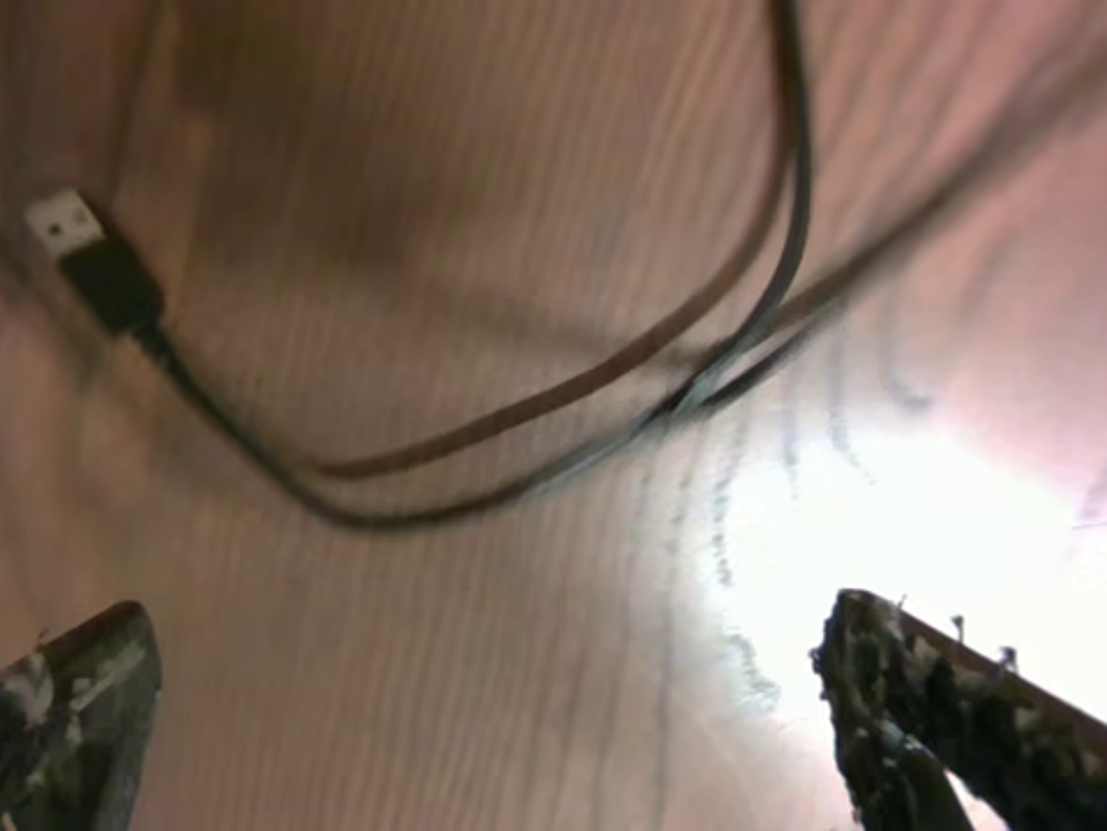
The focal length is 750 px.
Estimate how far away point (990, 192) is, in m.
0.176
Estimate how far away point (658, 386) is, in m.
0.190
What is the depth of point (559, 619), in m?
0.208
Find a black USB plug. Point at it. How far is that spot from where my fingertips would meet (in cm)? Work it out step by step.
Where the fingertips would meet: at (473, 687), depth: about 9.5 cm
Black USB plug: at (100, 264), depth: about 18.7 cm
Ahead = object depth - fingertip depth = 18.7 - 9.5 = 9.2 cm
Right of the fingertips: about -9.4 cm
Down from the fingertips: about -7.2 cm
Distance = sqrt(ahead^2 + right^2 + down^2) = sqrt(9.2^2 + (-9.4)^2 + (-7.2)^2) = 15.0 cm
